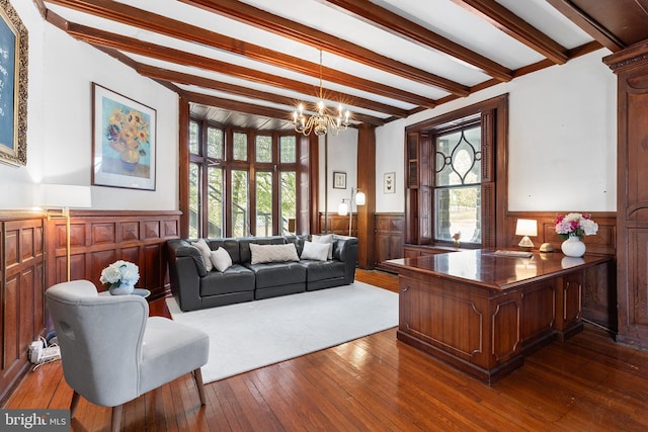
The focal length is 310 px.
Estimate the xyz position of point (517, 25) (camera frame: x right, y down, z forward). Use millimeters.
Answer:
(1875, -1841, 2961)

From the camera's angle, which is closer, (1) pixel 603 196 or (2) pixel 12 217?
(2) pixel 12 217

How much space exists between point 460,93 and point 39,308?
568 centimetres

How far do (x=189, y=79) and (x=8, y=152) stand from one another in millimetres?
2661

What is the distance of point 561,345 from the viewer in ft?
9.70

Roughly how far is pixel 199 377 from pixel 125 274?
114 centimetres

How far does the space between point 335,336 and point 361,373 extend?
727 millimetres

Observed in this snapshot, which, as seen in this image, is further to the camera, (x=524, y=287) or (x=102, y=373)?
(x=524, y=287)

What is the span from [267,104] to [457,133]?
134 inches

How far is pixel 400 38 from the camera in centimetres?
338

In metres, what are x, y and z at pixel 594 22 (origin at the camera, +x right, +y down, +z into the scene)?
(2.22, -1.58, 2.51)

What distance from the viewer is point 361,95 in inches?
207

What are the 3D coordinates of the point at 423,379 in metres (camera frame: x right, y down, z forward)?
(0.76, 1.26, 2.34)

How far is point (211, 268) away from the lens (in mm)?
4270

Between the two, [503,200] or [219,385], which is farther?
[503,200]

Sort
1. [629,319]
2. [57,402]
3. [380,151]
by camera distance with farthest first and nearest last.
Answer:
[380,151] > [629,319] > [57,402]

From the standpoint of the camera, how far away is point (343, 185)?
6938 millimetres

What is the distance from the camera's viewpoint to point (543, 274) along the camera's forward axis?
240cm

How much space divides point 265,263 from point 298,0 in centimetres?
343

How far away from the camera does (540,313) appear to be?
9.39 ft

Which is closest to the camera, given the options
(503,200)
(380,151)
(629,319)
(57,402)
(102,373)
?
(102,373)

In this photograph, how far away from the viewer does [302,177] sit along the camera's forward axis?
6.82 metres

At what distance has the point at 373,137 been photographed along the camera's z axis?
6668mm
